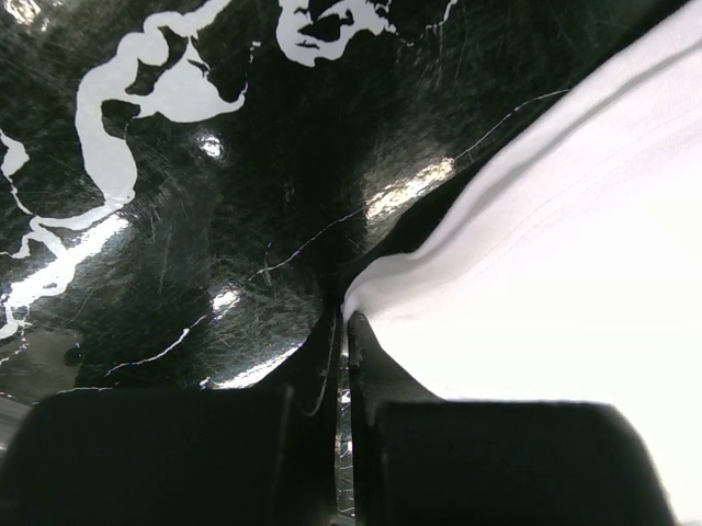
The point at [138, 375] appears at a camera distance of 16 cm.
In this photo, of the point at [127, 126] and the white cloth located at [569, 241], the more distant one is the white cloth located at [569, 241].
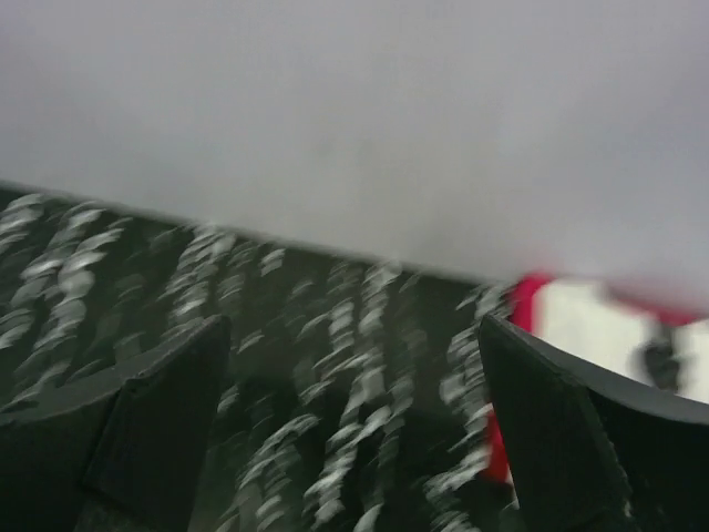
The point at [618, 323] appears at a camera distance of 45 cm.
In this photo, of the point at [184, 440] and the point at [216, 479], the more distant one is the point at [216, 479].
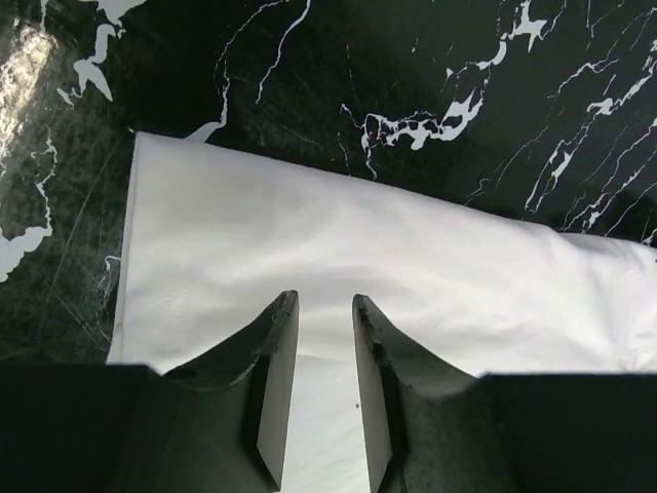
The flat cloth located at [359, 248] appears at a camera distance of 19 cm.
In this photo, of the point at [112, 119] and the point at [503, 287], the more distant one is the point at [503, 287].
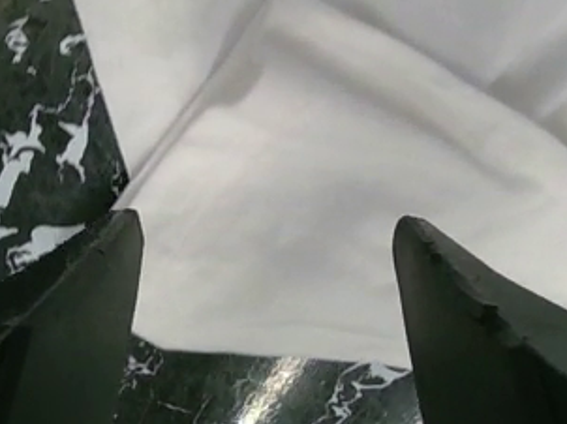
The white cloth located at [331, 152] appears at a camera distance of 24 cm.
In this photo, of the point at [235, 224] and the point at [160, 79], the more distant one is the point at [235, 224].
